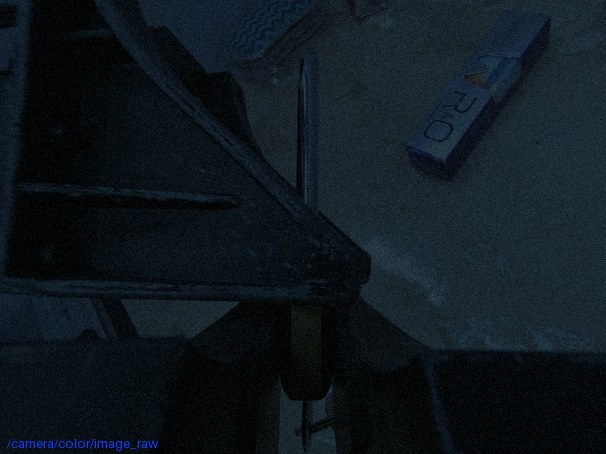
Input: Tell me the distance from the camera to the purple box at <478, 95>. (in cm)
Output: 36.1 cm
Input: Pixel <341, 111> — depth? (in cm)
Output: 47.9 cm
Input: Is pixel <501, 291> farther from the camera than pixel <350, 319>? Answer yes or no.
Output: yes
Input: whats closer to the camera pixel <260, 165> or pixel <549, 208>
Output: pixel <260, 165>
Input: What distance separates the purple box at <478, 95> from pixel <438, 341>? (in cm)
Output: 24.0 cm
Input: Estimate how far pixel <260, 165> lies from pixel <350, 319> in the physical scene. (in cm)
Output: 4.4 cm
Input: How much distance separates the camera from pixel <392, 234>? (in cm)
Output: 38.8 cm
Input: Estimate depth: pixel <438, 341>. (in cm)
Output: 33.2 cm
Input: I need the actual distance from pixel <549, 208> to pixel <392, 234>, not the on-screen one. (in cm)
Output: 14.4 cm
